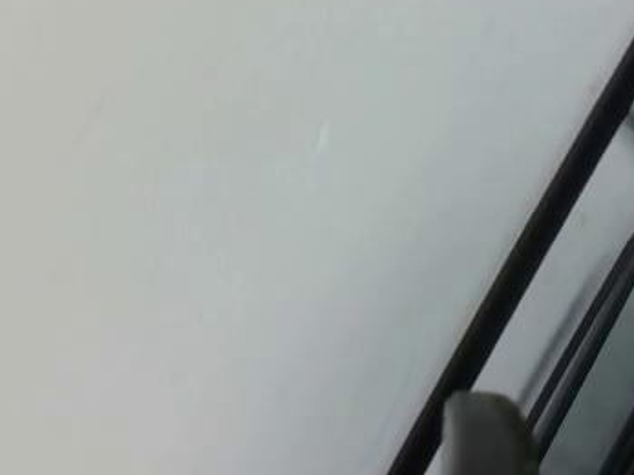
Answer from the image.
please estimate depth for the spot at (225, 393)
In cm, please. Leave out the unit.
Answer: 33.6
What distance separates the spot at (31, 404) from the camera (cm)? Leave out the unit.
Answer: 29.9
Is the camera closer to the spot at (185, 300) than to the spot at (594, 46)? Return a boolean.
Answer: True
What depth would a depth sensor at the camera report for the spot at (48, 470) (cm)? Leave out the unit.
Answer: 30.7
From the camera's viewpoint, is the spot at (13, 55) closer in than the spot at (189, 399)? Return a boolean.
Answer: True
